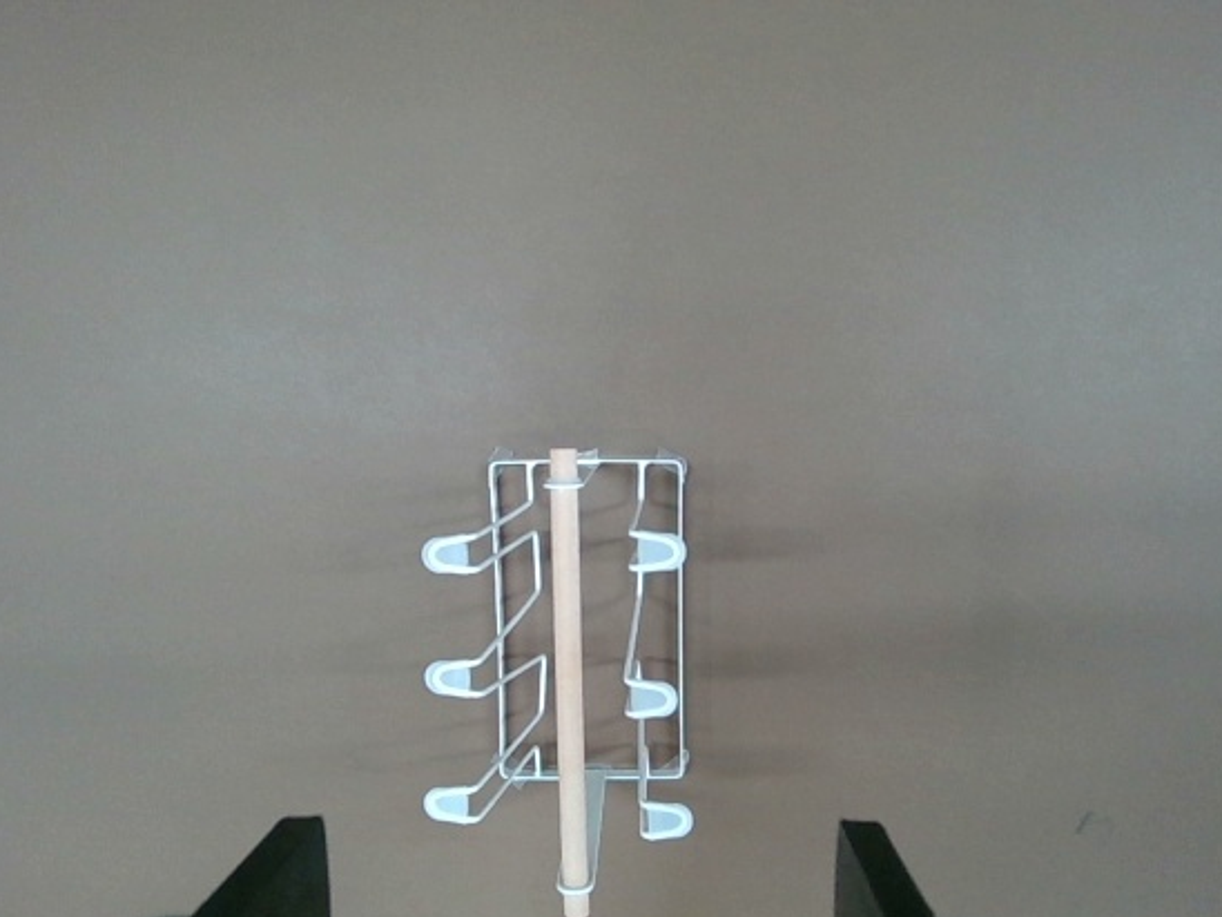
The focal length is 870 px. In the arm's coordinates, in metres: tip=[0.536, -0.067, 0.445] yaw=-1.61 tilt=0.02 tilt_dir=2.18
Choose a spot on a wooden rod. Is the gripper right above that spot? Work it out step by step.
Wooden rod: at (563, 458)
Spot straight below the gripper: (634, 568)
Error right in the picture ≈ -0.029 m
Error up in the picture ≈ 0.078 m
Picture right, in the arm's axes = (cos(yaw), sin(yaw)) = (cos(-1.61), sin(-1.61)) = (-0.039, -0.999)
Picture up, in the arm's axes = (-sin(yaw), cos(yaw)) = (0.999, -0.039)
Move = error right * picture right + error up * picture up = -0.029 * (-0.039, -0.999) + 0.078 * (0.999, -0.039) = (0.079, 0.026) m
Target = tip + move = (0.536, -0.067) + (0.079, 0.026) = (0.615, -0.041) m
Length of the move = sqrt(0.079^2 + 0.026^2) = 0.083 m
Lined up (within 0.02 m)? 0.083 >= 0.02, so no
